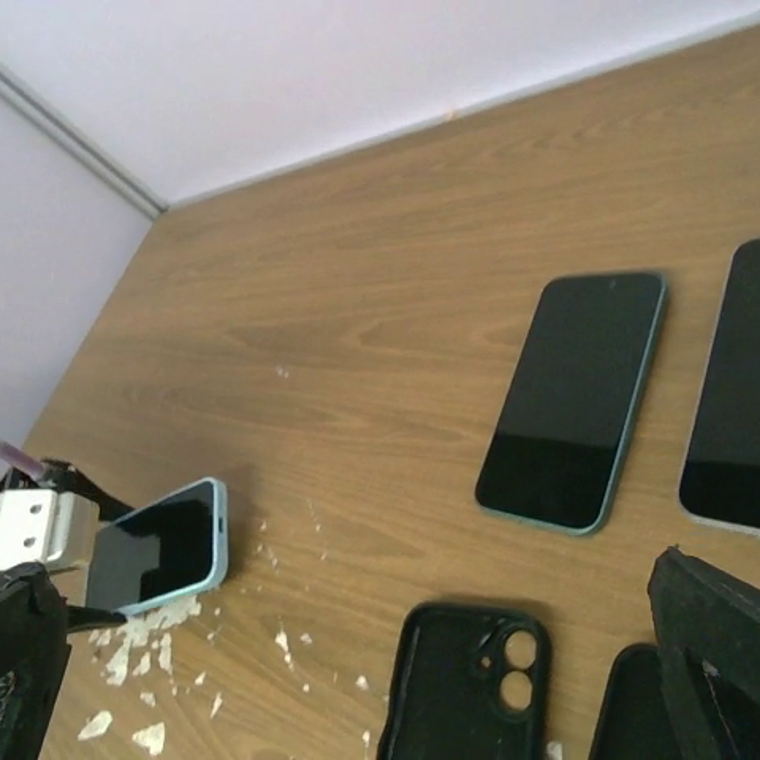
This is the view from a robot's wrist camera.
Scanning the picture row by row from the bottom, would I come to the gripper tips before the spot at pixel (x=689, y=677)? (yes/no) No.
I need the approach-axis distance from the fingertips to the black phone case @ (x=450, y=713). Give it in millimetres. 115 mm.
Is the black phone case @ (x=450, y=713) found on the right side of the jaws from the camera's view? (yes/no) Yes.
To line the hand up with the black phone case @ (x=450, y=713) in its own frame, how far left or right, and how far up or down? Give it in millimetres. Right 43 mm, down 190 mm.
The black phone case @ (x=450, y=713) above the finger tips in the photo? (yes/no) No.
